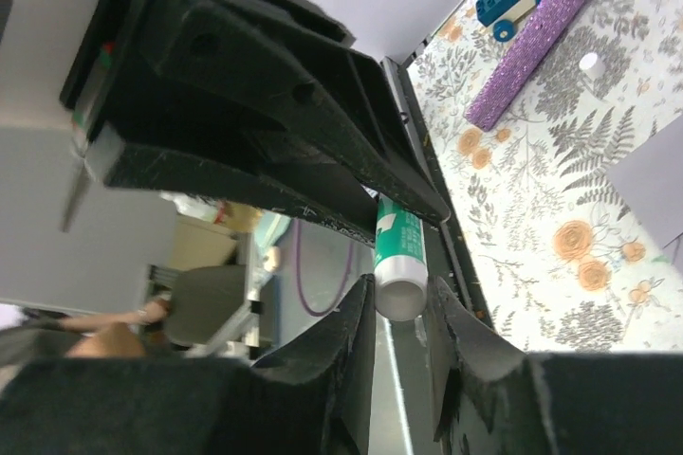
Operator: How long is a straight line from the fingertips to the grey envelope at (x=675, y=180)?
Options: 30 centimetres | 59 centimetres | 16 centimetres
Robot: 30 centimetres
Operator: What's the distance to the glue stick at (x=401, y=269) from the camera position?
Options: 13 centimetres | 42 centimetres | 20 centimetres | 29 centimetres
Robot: 13 centimetres
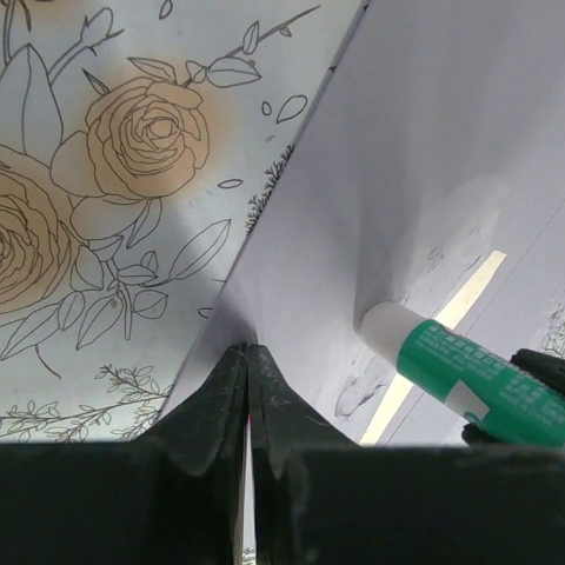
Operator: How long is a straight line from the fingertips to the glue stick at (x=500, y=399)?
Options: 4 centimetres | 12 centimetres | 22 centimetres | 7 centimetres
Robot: 7 centimetres
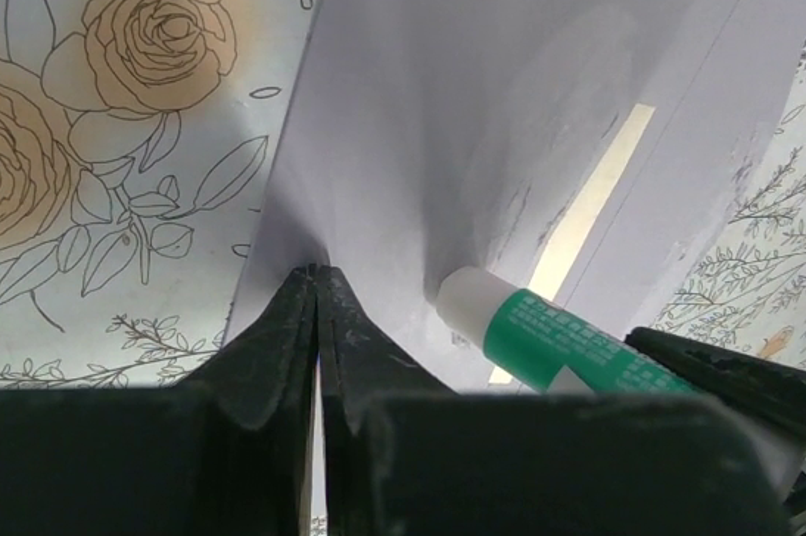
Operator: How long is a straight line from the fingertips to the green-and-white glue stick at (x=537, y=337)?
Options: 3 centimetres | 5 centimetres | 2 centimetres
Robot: 5 centimetres
